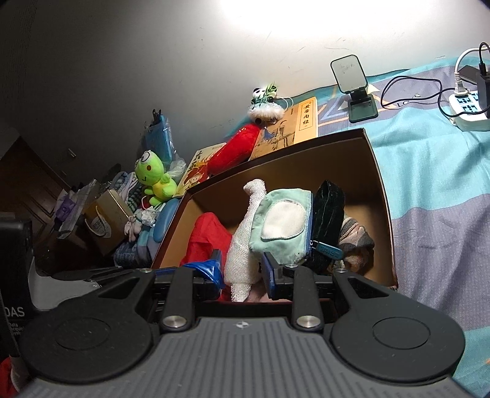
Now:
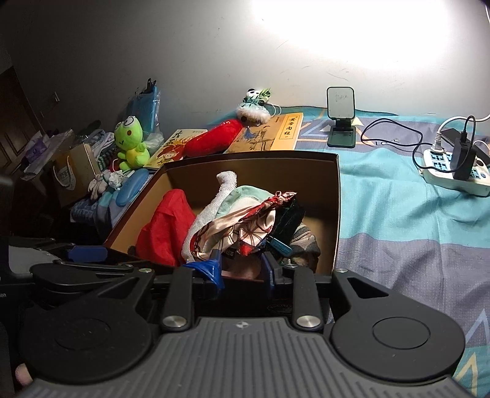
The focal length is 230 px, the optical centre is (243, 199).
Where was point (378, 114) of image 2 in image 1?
[390, 74]
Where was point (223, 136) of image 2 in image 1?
[242, 144]
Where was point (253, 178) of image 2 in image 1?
[282, 180]
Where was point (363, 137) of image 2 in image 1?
[383, 102]
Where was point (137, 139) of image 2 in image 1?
[158, 171]
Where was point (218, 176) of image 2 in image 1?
[245, 188]
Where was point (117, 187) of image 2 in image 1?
[152, 224]
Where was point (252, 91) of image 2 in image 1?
[257, 90]
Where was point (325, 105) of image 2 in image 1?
[334, 81]
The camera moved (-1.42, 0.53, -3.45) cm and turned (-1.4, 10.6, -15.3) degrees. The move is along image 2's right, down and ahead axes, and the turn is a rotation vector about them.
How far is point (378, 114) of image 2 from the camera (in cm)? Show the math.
In image 1: (390, 74)
Lens distortion: too large to triangulate
Depth: about 53.1 cm
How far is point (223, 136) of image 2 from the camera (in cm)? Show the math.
In image 1: (242, 144)
Lens distortion: small
Without the rotation = (242, 144) rotated by (1.4, -10.6, 15.3) degrees = (215, 133)
Parallax in x = 215 - 223 = -8 px, too small to triangulate
Depth: about 61.0 cm
